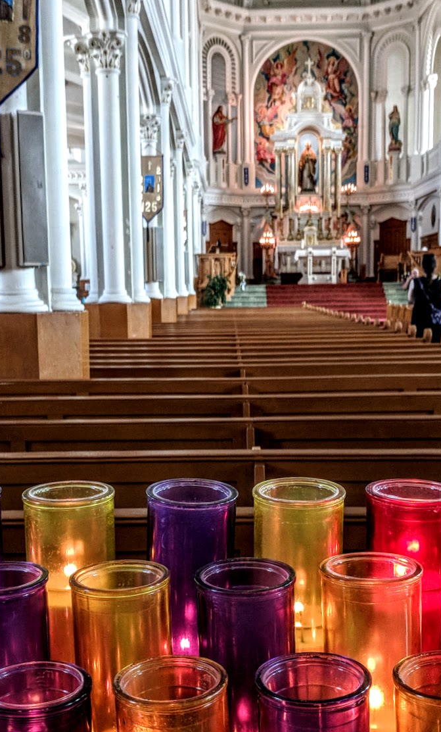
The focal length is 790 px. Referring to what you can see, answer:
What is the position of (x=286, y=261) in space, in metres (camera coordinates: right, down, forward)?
(2.08, -3.27, 24.79)

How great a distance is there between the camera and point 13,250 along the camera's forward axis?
4.35 m

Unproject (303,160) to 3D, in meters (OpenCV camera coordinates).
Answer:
(2.68, -6.59, 25.46)

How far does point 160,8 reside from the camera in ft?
33.8

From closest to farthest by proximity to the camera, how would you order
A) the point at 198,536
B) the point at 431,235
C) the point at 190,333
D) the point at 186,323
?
the point at 198,536
the point at 190,333
the point at 186,323
the point at 431,235

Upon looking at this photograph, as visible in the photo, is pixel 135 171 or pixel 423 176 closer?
pixel 135 171

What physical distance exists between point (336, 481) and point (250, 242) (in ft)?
81.5

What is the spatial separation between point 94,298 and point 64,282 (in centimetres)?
287

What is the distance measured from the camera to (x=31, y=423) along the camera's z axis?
7.92ft

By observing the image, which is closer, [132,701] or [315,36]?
[132,701]

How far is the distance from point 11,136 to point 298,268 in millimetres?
20576

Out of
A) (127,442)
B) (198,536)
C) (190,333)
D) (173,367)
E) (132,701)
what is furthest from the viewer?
(190,333)

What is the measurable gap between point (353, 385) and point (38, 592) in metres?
2.87

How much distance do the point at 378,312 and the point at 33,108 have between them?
15.4 metres

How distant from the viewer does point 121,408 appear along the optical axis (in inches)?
116

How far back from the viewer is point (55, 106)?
503cm

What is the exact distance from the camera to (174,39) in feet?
43.9

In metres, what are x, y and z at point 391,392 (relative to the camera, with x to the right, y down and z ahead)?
(0.75, 0.12, 3.43)

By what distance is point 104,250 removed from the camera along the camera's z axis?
7.66 metres

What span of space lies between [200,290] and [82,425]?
17588 millimetres

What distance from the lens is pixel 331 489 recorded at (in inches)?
39.7

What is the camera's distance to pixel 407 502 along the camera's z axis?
934 mm
